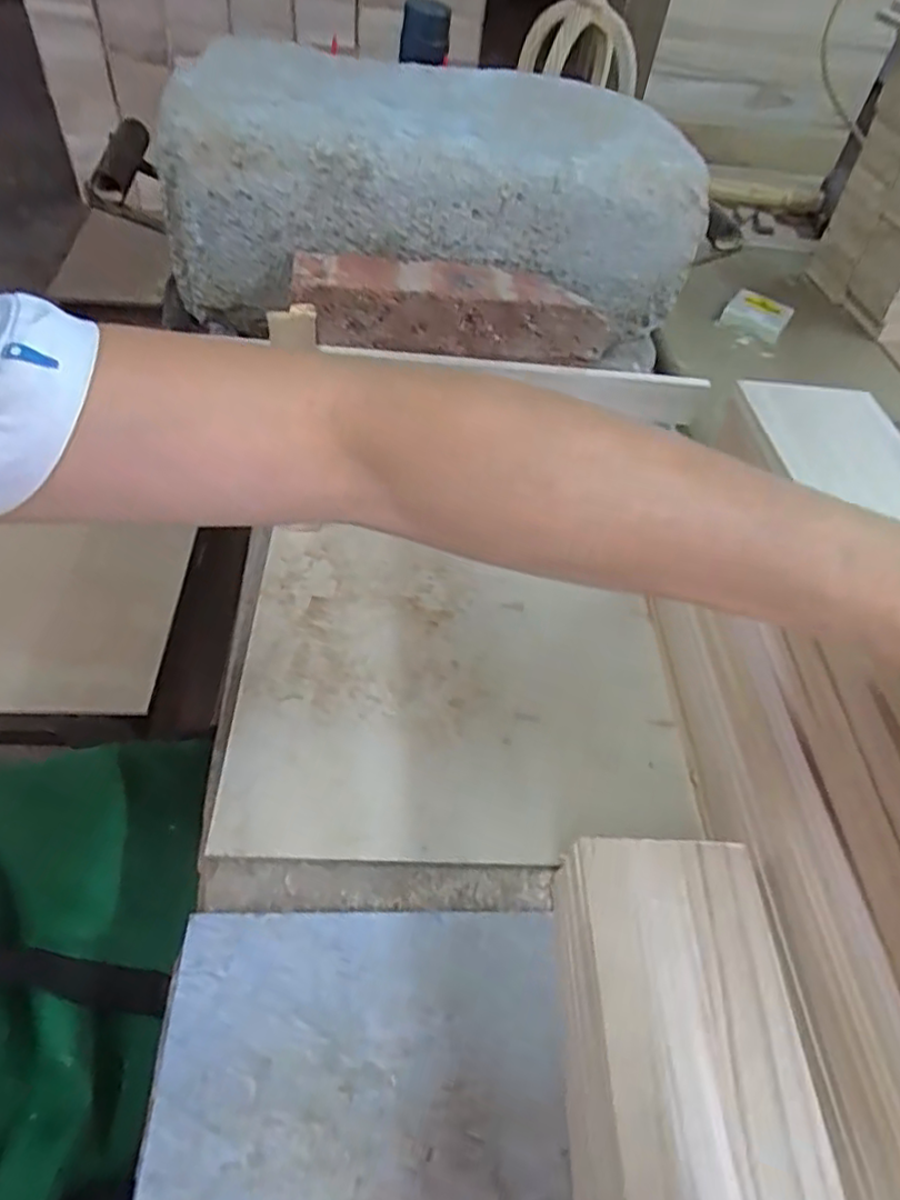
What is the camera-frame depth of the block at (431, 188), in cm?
48.3
